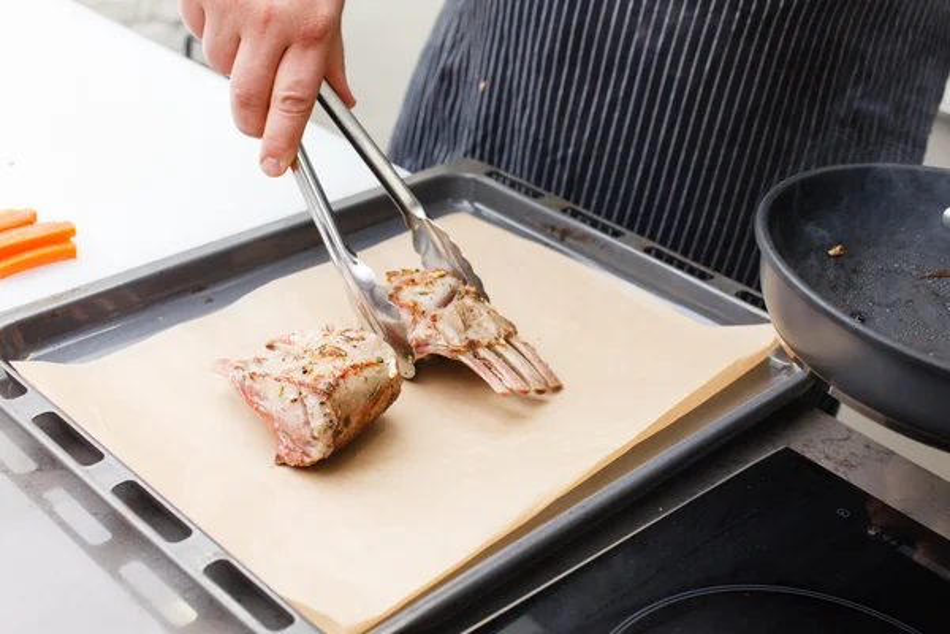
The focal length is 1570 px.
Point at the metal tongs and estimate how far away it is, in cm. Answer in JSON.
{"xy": [347, 257], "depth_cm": 98.9}
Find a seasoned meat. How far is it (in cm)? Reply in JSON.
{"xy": [317, 389], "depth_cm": 91.7}
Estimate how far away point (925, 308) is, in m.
0.81
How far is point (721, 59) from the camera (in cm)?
116.7
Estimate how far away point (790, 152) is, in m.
1.22
